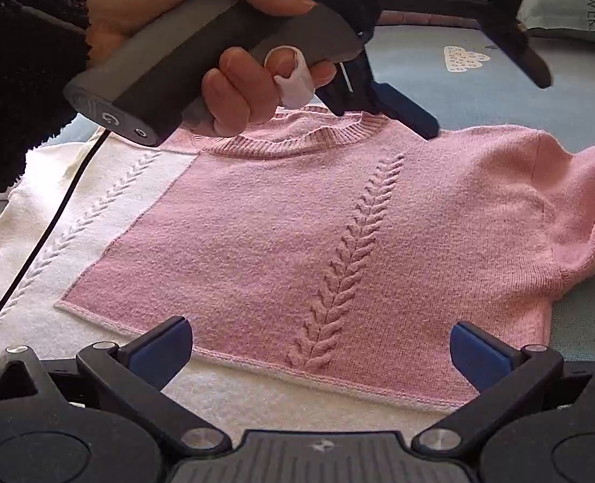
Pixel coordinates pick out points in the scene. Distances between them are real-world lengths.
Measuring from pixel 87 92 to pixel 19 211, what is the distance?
0.900 feet

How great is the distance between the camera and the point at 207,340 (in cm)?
19.7

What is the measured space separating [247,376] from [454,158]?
0.696ft

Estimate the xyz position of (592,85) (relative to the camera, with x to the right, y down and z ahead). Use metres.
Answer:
(0.386, -0.205, 0.396)

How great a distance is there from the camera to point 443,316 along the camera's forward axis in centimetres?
18.2

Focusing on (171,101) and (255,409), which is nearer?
(171,101)

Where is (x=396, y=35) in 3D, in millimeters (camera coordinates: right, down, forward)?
(172, -367, 635)

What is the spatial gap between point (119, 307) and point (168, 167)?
0.173 metres

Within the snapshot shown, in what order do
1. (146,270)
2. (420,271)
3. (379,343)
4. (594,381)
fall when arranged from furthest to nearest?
(146,270), (420,271), (379,343), (594,381)

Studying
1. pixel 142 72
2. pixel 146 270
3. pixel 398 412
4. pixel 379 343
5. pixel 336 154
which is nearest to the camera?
pixel 142 72

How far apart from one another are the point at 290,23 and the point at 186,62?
0.164 feet

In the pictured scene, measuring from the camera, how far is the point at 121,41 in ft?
0.443

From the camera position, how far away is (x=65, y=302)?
234 mm

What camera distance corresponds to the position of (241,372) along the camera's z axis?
0.181m

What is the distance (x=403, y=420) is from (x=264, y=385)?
64 mm

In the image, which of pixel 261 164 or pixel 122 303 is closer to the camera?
pixel 122 303

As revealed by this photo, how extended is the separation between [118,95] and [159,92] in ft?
0.049

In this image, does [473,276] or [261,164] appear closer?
[473,276]

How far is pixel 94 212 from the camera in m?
0.319

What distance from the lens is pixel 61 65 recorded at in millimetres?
126

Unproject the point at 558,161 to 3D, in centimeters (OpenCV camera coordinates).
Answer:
(19.9, -6.1, 25.6)

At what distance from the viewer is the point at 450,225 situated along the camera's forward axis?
0.744ft

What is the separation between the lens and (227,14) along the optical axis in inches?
5.41
